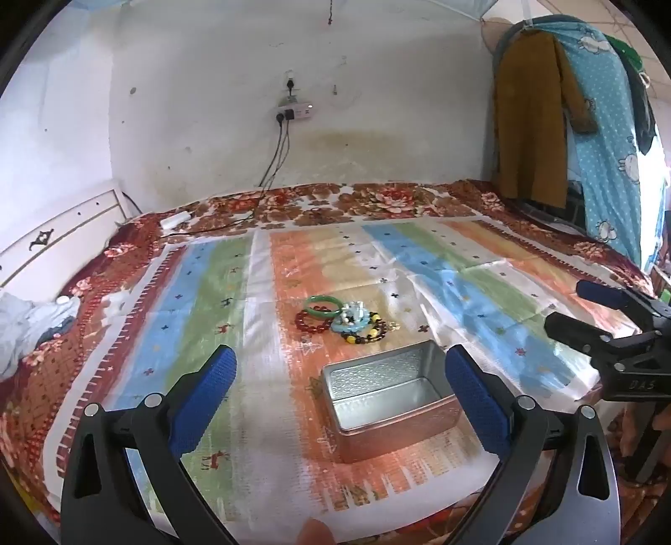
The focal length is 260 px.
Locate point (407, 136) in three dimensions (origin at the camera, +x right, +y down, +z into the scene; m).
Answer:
(0.340, -0.715, 1.141)

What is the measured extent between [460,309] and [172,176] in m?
1.29

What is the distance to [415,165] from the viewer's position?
4.013ft

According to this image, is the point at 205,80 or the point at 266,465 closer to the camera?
the point at 266,465

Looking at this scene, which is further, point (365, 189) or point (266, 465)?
point (365, 189)

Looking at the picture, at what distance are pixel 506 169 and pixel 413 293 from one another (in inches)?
41.03

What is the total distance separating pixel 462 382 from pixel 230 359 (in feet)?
0.33

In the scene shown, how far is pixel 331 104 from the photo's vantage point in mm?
997

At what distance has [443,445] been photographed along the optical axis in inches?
8.83

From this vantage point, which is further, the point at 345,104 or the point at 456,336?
the point at 345,104

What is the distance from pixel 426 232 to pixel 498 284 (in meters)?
0.37

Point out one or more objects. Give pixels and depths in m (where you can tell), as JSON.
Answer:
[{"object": "dark red bead bracelet", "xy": [310, 322]}, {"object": "floral blanket", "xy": [378, 201], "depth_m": 1.093}]

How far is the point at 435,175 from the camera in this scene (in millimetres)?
1266

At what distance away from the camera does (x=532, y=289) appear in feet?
1.66

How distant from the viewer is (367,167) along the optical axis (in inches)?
46.67

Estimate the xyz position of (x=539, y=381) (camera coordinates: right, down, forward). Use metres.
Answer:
(0.298, 0.156, 0.275)

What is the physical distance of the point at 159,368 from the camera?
1.036ft

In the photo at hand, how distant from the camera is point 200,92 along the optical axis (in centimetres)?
82.8
